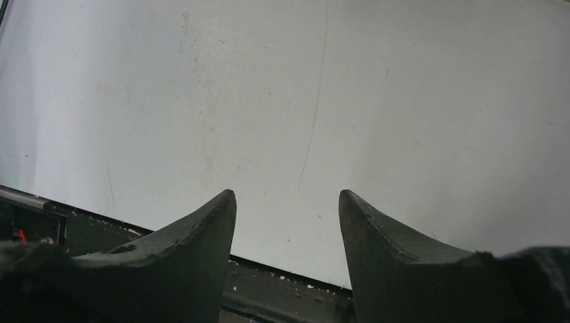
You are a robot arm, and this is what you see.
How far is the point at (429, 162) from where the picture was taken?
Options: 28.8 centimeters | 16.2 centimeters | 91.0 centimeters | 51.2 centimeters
28.8 centimeters

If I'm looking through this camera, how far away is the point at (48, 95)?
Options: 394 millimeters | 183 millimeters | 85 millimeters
394 millimeters

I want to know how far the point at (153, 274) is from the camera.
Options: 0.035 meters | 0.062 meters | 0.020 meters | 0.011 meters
0.062 meters

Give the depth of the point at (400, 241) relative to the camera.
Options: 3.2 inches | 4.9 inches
3.2 inches

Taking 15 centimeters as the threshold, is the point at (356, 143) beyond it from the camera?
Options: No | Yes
Yes

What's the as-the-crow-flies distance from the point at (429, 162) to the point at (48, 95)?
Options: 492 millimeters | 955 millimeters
492 millimeters

